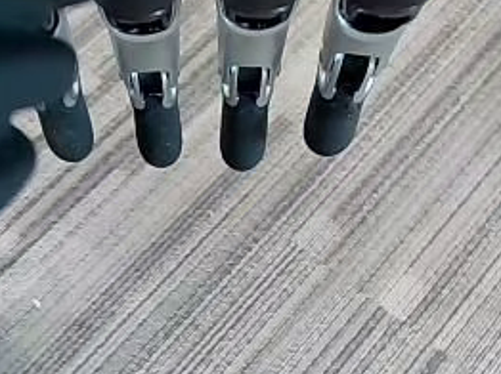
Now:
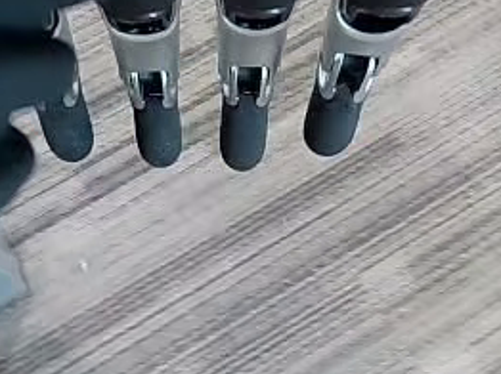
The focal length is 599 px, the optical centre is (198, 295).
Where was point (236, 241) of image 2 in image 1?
[174, 241]
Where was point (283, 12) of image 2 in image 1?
on the gripper
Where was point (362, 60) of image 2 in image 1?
on the gripper
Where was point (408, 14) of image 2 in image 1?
on the gripper
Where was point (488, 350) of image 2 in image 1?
[425, 265]
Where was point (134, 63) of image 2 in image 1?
on the gripper
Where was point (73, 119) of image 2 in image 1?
on the gripper
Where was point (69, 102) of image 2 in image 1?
on the gripper
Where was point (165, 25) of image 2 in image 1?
on the gripper
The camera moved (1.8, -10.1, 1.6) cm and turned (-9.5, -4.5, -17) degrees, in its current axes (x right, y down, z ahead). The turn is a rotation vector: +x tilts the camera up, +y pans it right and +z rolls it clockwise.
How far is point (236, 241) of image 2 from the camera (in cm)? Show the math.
In image 1: (174, 241)
Lens distortion: small
Without the rotation = (174, 241) rotated by (9.5, 4.5, 17) degrees = (253, 142)
Parallax in y = 142 - 241 = -99 px
Pixels from centre = 142 - 295 = -153 px
Depth = (focal length * move down - pixels from centre * move ahead) / parallax = (599 * (-10.1) - (-153) * 1.6) / (-99) = (-6049.9 - (-244.8)) / (-99) = -5805.1 / (-99) = 58.6 cm
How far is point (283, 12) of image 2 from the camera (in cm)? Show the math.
In image 1: it moves with the camera, so can't triangulate
Depth by eye ≈ 14.7 cm
